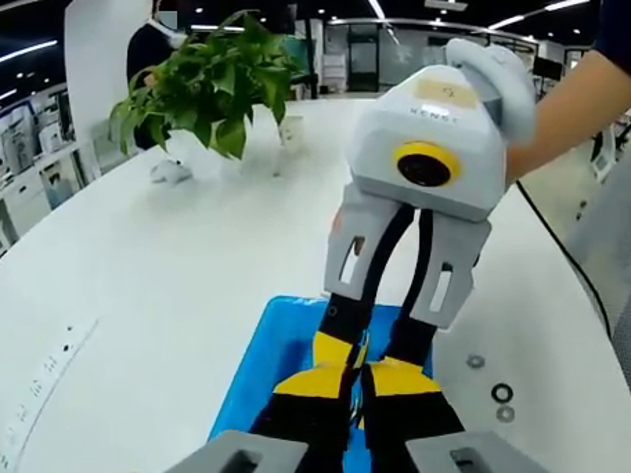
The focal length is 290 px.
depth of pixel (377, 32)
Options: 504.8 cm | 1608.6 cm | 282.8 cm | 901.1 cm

504.8 cm

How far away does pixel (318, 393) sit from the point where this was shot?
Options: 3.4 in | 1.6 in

3.4 in

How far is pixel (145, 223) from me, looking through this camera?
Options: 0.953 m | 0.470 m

0.470 m

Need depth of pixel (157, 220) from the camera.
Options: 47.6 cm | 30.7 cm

47.6 cm

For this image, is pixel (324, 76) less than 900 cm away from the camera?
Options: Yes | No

Yes

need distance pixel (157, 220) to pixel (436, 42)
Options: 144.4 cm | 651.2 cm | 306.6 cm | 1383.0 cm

651.2 cm

